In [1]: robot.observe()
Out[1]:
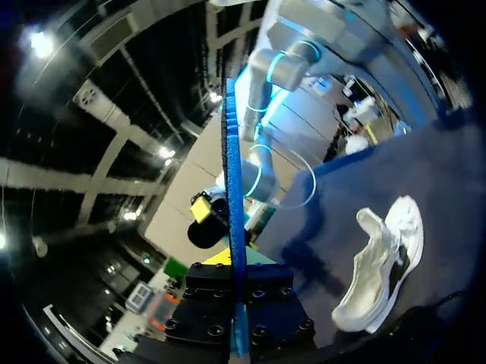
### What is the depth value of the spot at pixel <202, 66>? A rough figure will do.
4.7m

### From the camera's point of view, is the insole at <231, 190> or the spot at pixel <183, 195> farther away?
the spot at pixel <183, 195>

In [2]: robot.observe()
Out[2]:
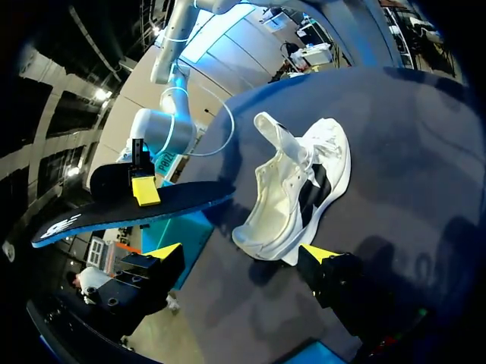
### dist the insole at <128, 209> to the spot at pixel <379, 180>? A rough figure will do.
0.3m

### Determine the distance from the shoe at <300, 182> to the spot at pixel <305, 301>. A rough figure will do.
0.2m

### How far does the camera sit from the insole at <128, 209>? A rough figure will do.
0.1m

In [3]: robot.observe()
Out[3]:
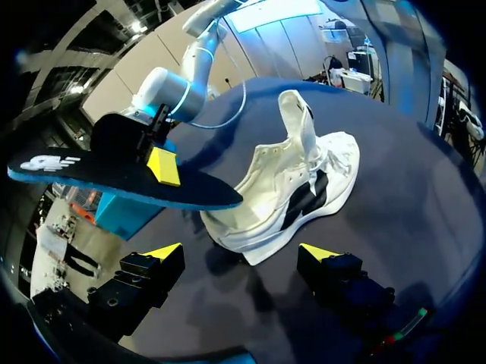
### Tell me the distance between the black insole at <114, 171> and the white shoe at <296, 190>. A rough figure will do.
0.2m

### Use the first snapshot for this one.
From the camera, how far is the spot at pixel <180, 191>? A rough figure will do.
2.3m

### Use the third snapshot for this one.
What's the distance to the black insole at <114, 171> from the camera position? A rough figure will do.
0.1m

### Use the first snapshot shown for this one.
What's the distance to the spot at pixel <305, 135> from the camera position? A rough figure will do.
2.4m

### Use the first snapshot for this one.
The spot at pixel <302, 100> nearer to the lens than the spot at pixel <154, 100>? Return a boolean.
true

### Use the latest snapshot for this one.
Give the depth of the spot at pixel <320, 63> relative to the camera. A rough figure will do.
1.9m

